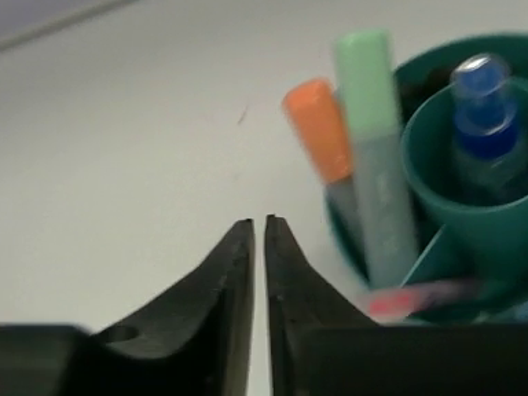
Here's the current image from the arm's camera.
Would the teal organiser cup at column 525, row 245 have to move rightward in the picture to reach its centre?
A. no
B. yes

A

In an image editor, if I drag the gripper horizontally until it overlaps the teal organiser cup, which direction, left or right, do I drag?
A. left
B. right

B

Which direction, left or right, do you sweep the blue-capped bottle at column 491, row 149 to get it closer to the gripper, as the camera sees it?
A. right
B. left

B

